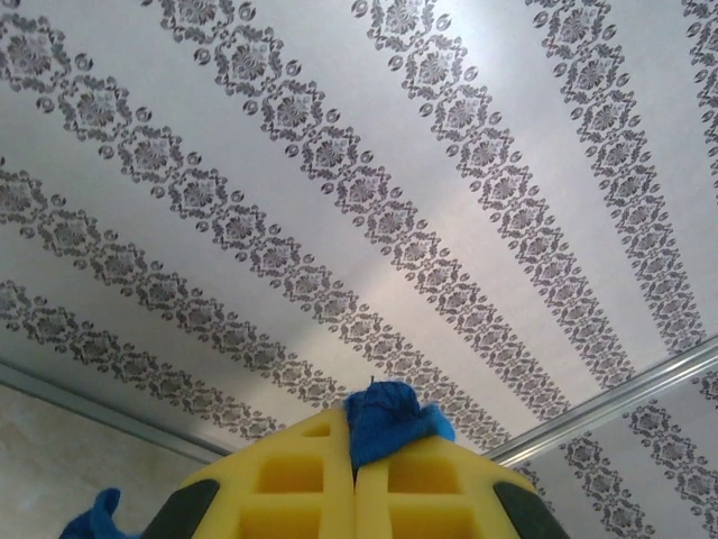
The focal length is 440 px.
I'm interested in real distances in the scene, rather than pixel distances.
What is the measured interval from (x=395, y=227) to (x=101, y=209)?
33.0 centimetres

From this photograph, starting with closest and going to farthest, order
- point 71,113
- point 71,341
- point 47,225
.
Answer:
point 71,113
point 47,225
point 71,341

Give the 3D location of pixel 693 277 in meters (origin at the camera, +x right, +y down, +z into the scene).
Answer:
(0.554, 0.008, 0.706)

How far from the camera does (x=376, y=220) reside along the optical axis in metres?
0.536

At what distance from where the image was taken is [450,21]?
41.1 centimetres

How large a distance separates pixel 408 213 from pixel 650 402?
0.658 meters

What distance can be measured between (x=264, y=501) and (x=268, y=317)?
1.810 feet

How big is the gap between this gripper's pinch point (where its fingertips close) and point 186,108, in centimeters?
40.6

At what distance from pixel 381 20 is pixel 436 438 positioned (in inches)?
16.33

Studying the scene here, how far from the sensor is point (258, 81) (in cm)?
41.3

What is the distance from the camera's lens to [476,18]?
1.356ft

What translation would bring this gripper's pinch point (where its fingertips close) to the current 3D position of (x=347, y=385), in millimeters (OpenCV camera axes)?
(-8, 149, 629)

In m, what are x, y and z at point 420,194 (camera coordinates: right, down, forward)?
(0.081, -0.093, 0.524)

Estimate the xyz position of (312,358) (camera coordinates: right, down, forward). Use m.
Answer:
(-0.059, 0.129, 0.669)

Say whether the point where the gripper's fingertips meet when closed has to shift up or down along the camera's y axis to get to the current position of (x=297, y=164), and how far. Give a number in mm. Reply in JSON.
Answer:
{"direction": "up", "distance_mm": 150}

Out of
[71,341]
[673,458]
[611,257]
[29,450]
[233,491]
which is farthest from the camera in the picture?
[673,458]

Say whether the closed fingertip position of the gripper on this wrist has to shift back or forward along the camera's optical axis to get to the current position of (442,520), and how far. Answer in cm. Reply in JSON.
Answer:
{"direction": "back", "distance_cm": 3.5}

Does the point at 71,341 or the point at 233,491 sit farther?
the point at 71,341

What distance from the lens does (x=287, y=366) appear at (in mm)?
669

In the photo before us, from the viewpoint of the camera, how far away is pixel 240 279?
0.553 metres

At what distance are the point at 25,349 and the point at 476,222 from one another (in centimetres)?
59.7

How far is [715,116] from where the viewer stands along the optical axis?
53.0 cm

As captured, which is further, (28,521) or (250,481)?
(28,521)

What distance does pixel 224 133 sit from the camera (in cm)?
43.7

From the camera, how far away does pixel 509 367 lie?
2.529 ft

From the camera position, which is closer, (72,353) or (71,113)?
(71,113)

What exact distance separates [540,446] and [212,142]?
84.7cm
